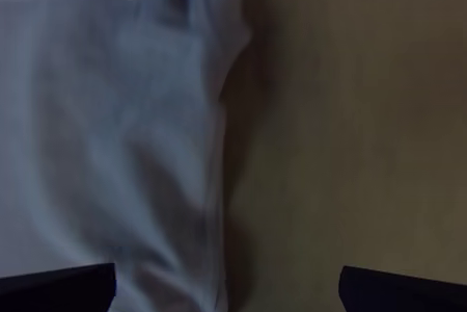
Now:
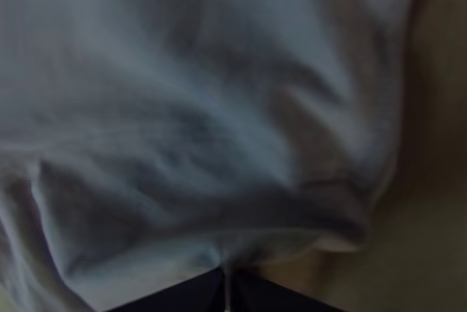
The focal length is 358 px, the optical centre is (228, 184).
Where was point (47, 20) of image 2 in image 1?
[16, 215]
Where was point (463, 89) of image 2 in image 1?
[277, 235]
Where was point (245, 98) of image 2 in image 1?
[119, 271]
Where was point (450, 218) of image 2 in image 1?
out of view
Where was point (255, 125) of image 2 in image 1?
[127, 285]
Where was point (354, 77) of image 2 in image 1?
[177, 252]
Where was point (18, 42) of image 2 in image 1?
[0, 226]
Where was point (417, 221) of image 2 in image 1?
out of view
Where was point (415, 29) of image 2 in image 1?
[232, 203]
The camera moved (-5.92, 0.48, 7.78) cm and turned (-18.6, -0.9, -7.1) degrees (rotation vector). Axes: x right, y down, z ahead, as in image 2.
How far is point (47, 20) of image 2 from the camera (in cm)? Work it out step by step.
Match in image 1: (16, 215)
Lens distortion: too large to triangulate
Depth by eye ≈ 12.4 cm
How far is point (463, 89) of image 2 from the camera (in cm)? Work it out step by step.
Match in image 1: (277, 235)
Lens distortion: too large to triangulate
Depth by eye ≈ 11.0 cm
